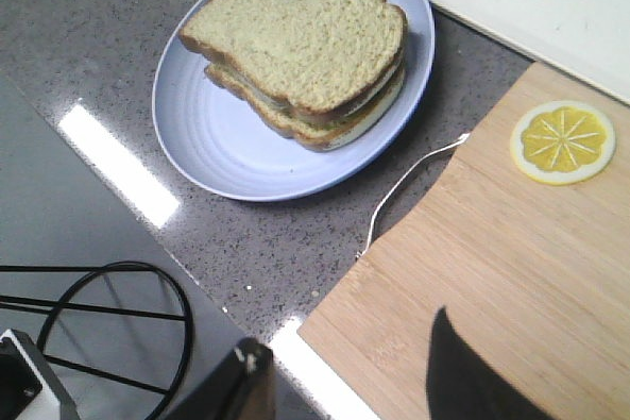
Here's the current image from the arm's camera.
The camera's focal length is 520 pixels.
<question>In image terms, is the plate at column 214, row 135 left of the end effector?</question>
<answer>yes</answer>
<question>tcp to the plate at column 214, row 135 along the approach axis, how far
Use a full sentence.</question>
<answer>Along the gripper's pointing direction, the plate at column 214, row 135 lies ahead of the fingertips by 32.5 cm.</answer>
